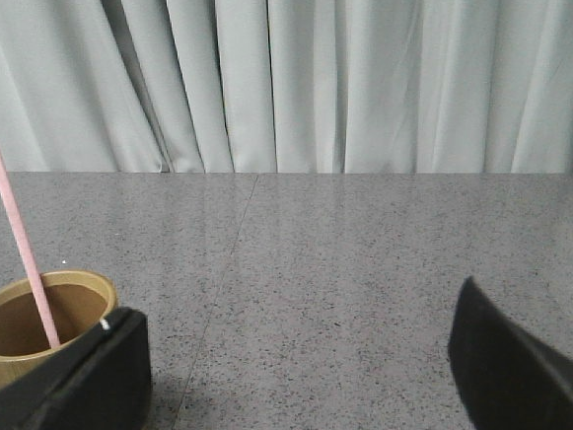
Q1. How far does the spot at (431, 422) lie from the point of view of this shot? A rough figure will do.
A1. 37 centimeters.

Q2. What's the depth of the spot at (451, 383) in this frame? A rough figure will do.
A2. 40 centimeters.

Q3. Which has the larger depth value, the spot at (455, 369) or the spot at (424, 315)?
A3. The spot at (424, 315).

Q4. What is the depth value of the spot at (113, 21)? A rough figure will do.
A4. 69 centimeters.

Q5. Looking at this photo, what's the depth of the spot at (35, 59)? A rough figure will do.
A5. 73 centimeters.

